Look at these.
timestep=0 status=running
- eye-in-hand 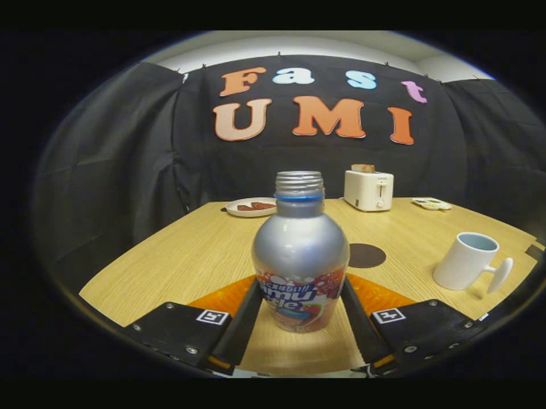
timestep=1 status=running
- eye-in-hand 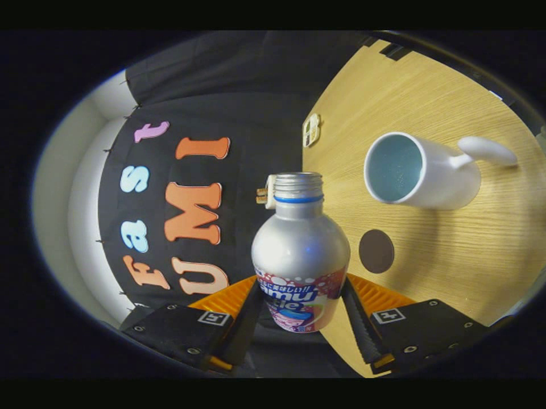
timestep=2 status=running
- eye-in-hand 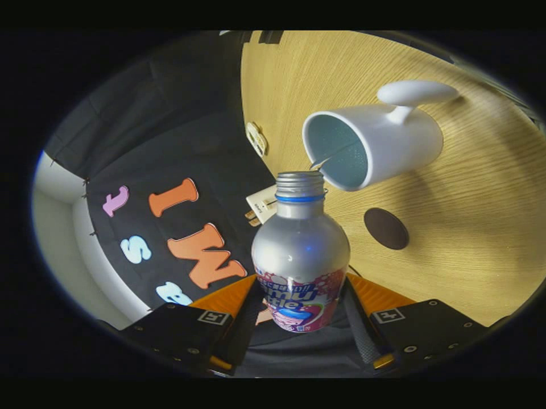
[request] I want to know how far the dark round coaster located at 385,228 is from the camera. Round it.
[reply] I'd estimate 21 centimetres.
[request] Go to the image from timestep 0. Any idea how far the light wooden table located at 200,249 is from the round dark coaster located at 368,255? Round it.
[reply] roughly 32 centimetres
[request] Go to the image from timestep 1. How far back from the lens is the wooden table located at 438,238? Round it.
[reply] That's 12 centimetres.
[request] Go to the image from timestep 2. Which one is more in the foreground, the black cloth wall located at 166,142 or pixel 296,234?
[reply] Pixel 296,234 is the nearer one.
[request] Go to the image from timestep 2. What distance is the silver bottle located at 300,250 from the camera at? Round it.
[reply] Its depth is about 9 centimetres.
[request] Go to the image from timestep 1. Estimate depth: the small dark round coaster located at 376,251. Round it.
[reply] Roughly 21 centimetres.
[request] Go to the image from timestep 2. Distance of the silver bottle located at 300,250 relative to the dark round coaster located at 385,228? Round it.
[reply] Roughly 17 centimetres in a straight line.
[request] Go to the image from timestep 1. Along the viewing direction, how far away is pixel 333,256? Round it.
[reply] Close to 10 centimetres.
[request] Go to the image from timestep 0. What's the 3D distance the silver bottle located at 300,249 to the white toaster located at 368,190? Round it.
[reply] Estimated: 50 centimetres.
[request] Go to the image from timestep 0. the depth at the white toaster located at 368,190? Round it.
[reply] Its depth is about 51 centimetres.
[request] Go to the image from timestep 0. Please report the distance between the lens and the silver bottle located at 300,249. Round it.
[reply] I'd say 10 centimetres.
